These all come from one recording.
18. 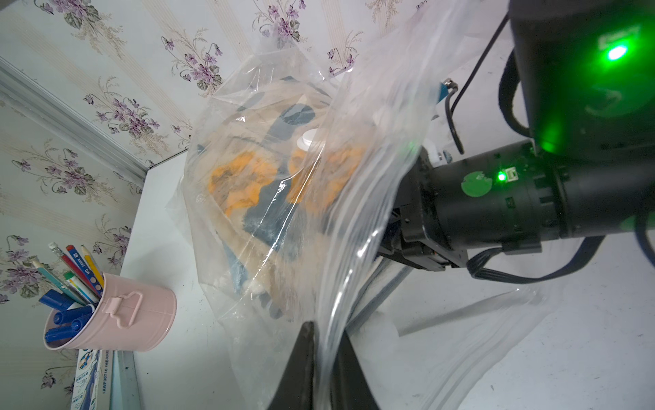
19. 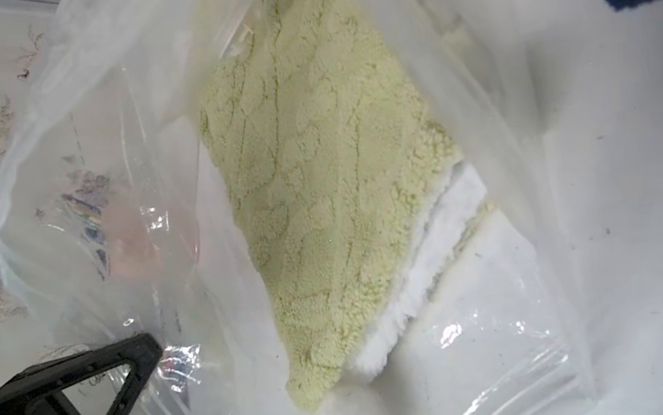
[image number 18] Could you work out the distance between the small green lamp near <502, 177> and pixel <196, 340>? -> Just about 417 millimetres.
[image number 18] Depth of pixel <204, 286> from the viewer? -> 377 millimetres, roughly.
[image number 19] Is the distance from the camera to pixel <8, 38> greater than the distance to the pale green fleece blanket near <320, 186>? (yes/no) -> Yes
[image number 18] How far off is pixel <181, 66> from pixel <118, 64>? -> Estimated: 121 millimetres.
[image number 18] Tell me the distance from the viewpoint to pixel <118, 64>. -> 485 millimetres from the camera.
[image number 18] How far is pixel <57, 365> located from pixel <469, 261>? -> That's roughly 639 millimetres.
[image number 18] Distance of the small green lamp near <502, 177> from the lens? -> About 129 millimetres from the camera.
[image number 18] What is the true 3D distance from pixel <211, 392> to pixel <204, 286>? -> The distance is about 139 millimetres.
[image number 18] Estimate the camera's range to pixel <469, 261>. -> About 155 millimetres from the camera.
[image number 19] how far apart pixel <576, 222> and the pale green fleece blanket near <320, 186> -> About 123 millimetres.
